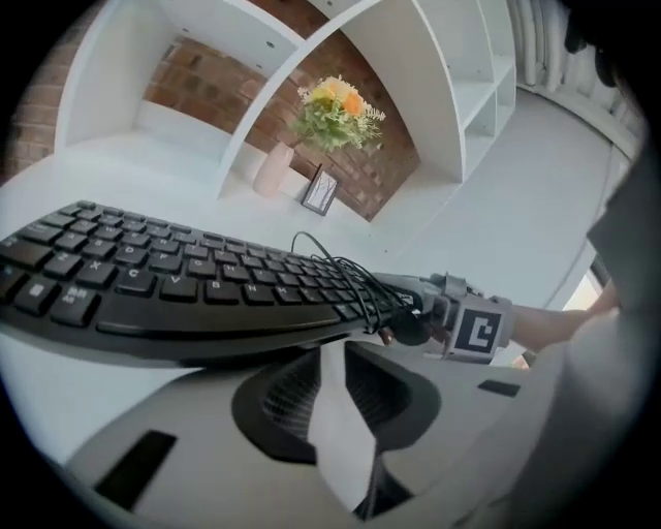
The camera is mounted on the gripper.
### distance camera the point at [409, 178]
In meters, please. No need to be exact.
approx. 0.67 m

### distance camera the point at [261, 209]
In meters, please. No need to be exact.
approx. 0.27 m

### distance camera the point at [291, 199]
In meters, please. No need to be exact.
approx. 0.45 m

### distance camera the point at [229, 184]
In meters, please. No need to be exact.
approx. 0.26 m

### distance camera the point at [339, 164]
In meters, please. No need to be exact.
approx. 0.56 m

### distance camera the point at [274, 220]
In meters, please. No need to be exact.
approx. 0.27 m

